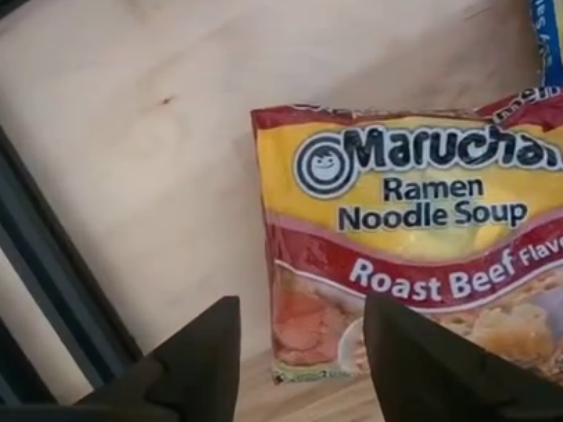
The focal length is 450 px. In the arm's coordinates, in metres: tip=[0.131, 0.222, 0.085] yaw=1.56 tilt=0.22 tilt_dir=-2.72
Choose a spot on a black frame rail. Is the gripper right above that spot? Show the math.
Black frame rail: pixel (2, 221)
Going straight down, the gripper lands at: (310, 264)
Gap right in the image: about -0.134 m
Gap up in the image: about 0.015 m
Image right, in the arm's axes = (cos(yaw), sin(yaw)) = (cos(1.56), sin(1.56)) = (0.011, 1.000)
Image up, in the arm's axes = (-sin(yaw), cos(yaw)) = (-1.000, 0.011)
Move = gap right * image right + gap up * image up = -0.134 * (0.011, 1.000) + 0.015 * (-1.000, 0.011) = (-0.016, -0.134) m
Goal = tip + move = (0.131, 0.222) + (-0.016, -0.134) = (0.115, 0.088) m
Length of the move = sqrt((-0.016)^2 + (-0.134)^2) = 0.135 m
Lined up (within 0.02 m)? 0.135 >= 0.02, so no
